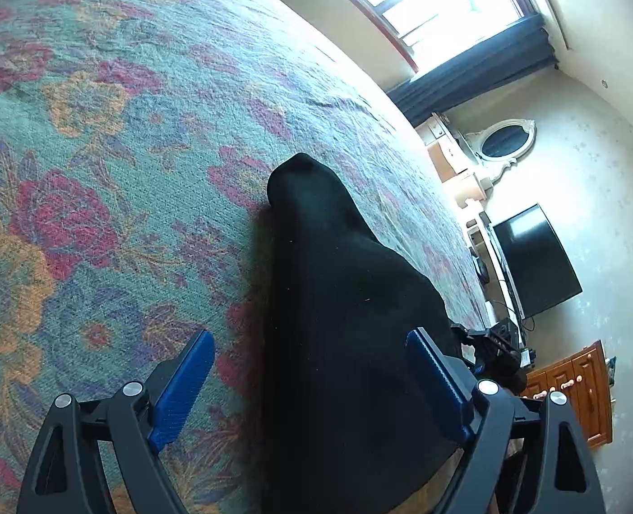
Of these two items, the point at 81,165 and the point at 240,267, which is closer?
the point at 81,165

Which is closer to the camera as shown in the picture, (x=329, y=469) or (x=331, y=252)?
(x=329, y=469)

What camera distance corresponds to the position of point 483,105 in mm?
2692

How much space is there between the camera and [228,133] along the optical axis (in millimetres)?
233

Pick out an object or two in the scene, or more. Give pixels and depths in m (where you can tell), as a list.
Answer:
- flat dark screen (534,263): 1.615 m
- dark curtain (476,68): 2.255 m
- wooden cabinet (575,389)
- oval white-framed mirror (505,139)

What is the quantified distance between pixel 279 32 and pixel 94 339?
0.791 meters

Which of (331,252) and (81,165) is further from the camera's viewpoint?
(331,252)

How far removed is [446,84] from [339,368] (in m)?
3.492

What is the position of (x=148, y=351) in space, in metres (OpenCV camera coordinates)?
(-0.082, 0.047, 0.112)

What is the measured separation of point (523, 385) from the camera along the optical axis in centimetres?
27.6

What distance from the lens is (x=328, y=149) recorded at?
0.380m

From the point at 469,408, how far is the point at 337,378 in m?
0.092

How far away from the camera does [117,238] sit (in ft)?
0.401

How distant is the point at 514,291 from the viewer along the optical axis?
1643 millimetres

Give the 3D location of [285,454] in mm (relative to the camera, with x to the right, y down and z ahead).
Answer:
(-16, 105, 119)

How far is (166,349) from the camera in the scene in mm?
119

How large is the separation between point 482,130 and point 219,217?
3683 mm

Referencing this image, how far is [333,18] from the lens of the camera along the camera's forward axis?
7.040 feet
